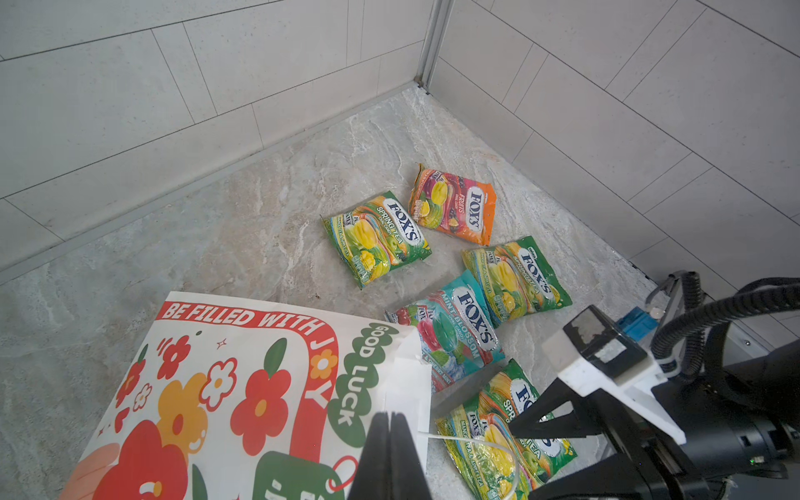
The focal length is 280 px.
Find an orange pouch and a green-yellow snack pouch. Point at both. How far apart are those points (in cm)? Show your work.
Orange pouch: pixel (451, 203), depth: about 51.3 cm
Green-yellow snack pouch: pixel (379, 240), depth: about 44.7 cm
Offset in the image plane: about 14.8 cm
Depth offset = 51.3 - 44.7 = 6.6 cm
Total distance = sqrt(offset in the image plane^2 + depth offset^2) = sqrt(14.8^2 + 6.6^2) = 16.2 cm
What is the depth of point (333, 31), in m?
0.502
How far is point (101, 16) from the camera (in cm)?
30.4
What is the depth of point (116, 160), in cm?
39.7
